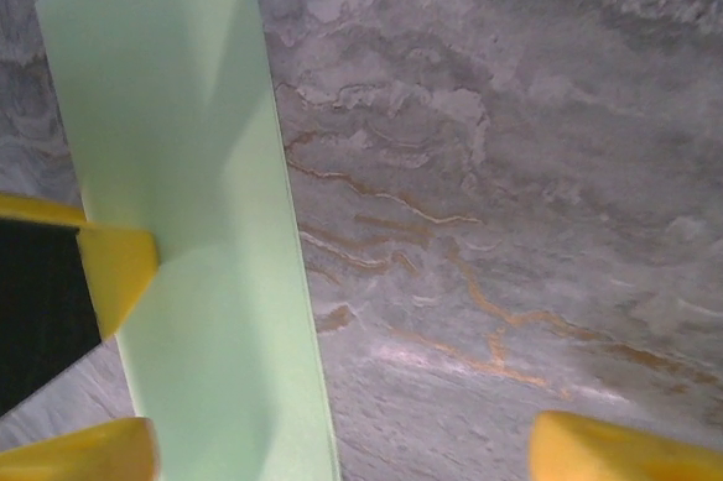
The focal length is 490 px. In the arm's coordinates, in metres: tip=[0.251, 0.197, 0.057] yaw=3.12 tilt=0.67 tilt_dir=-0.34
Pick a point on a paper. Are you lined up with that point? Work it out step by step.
Paper: at (156, 56)
Spot straight below the gripper: (441, 356)
Error right in the image ≈ -0.105 m
Error up in the image ≈ 0.085 m
Image right, in the arm's axes = (cos(yaw), sin(yaw)) = (cos(3.12), sin(3.12)) = (-1.000, 0.022)
Image up, in the arm's axes = (-sin(yaw), cos(yaw)) = (-0.022, -1.000)
Move = error right * image right + error up * image up = -0.105 * (-1.000, 0.022) + 0.085 * (-0.022, -1.000) = (0.103, -0.087) m
New position = tip + move = (0.251, 0.197) + (0.103, -0.087) = (0.354, 0.110) m
Distance to move = sqrt(0.103^2 + (-0.087)^2) = 0.135 m
Lined up (within 0.02 m)? 0.135 >= 0.02, so no
